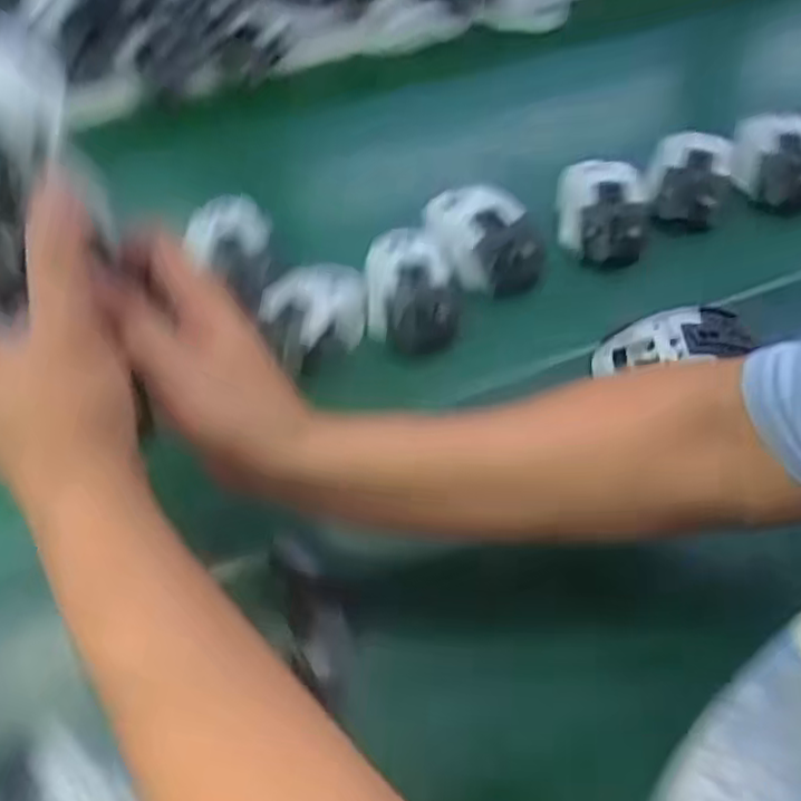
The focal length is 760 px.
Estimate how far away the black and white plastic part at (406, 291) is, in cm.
56.7
